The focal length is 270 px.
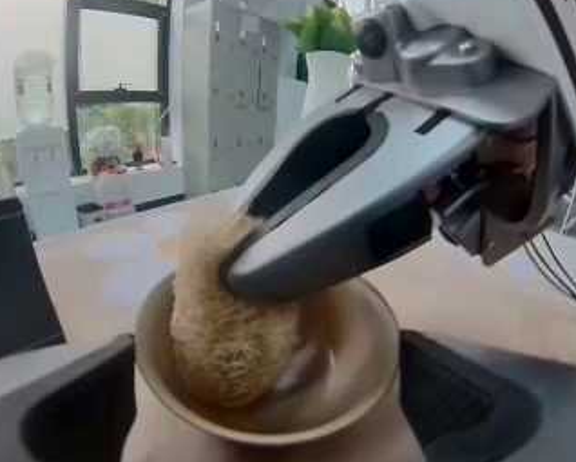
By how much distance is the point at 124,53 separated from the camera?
1.910m

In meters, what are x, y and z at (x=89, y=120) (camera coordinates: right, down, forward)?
(-1.728, -0.938, 1.914)

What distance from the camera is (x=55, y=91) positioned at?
5.261 feet

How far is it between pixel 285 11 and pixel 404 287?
12.683 ft

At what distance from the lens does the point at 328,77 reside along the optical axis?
39.0cm

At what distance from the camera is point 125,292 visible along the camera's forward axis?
0.626 feet

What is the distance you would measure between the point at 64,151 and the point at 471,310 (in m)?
2.079

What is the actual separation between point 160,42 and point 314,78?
2629 millimetres

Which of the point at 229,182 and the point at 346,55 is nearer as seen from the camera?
the point at 346,55

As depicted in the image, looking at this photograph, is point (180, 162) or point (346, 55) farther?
point (180, 162)

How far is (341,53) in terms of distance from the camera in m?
0.365

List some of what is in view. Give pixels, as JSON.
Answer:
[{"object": "straw-coloured loofah scrubber", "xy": [230, 336]}, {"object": "bowl", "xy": [336, 379]}]

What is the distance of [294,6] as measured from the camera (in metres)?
2.941

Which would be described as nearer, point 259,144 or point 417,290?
point 417,290

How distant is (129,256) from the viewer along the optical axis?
9.25 inches

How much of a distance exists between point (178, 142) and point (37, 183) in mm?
1358

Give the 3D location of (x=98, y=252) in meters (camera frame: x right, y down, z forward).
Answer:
(-0.184, 0.025, 0.233)

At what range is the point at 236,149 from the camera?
2402mm
